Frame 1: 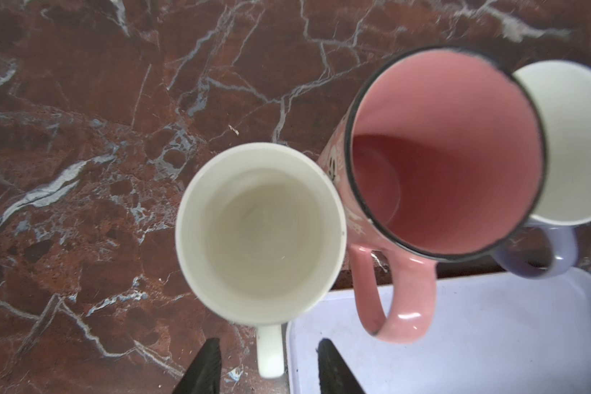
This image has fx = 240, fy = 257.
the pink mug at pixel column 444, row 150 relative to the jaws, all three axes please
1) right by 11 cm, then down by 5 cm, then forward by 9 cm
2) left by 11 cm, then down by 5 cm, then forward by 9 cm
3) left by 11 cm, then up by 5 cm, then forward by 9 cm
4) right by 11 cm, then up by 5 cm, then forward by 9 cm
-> 4)
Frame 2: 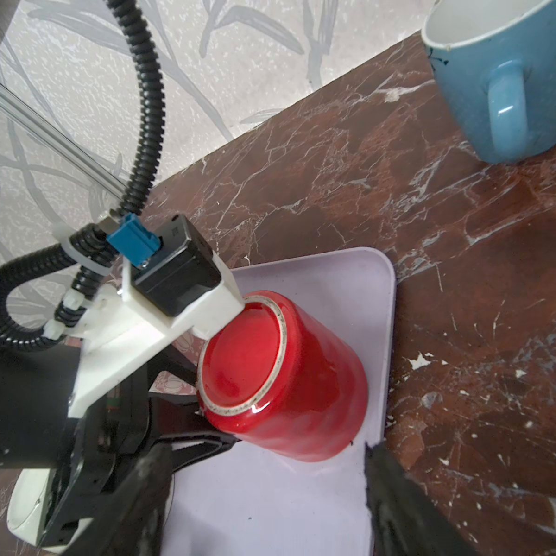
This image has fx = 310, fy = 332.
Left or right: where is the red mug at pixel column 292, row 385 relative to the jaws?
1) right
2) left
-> 1)
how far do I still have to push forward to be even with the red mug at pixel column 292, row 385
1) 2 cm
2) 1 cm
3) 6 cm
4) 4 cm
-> 3)
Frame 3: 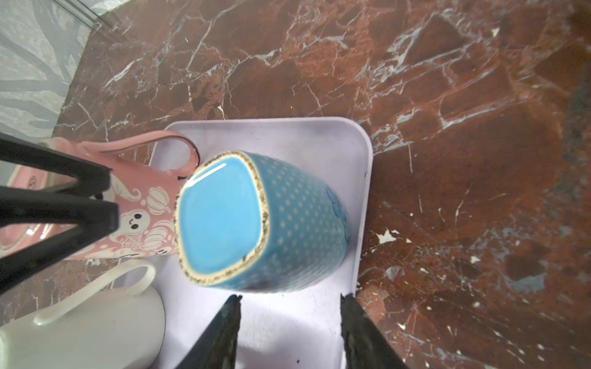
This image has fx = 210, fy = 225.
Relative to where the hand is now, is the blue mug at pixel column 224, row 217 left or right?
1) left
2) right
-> 1)
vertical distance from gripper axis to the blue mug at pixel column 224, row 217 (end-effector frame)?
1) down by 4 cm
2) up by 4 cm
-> 2)
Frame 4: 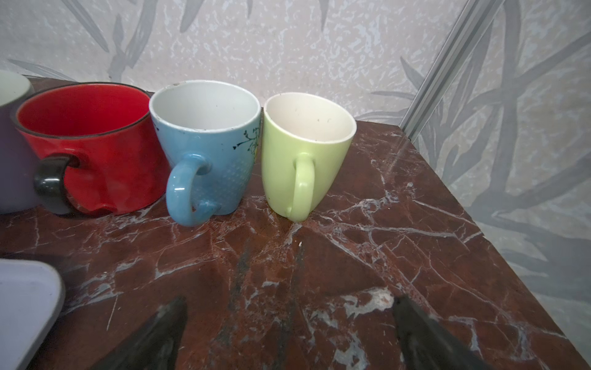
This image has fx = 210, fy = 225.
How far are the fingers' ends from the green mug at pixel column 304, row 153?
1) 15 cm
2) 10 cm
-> 2)
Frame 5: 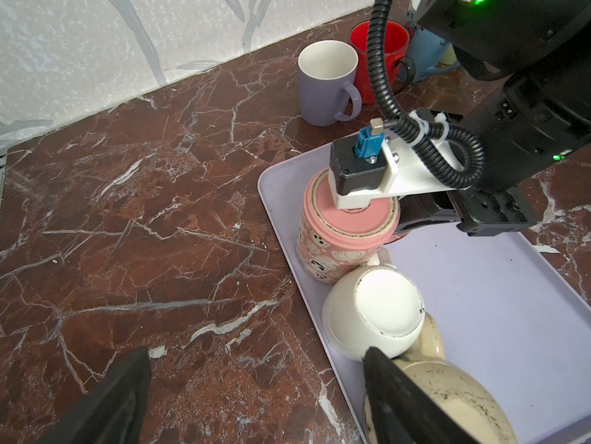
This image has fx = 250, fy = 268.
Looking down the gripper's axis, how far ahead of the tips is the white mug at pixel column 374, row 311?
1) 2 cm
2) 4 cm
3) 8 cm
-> 3)
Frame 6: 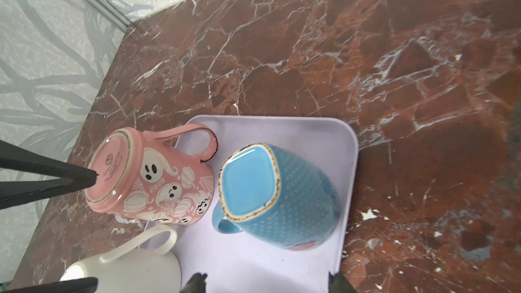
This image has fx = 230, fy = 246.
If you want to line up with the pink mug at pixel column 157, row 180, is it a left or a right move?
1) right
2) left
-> 2)
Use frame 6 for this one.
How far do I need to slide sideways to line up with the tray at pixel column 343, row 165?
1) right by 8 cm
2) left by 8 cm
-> 1)
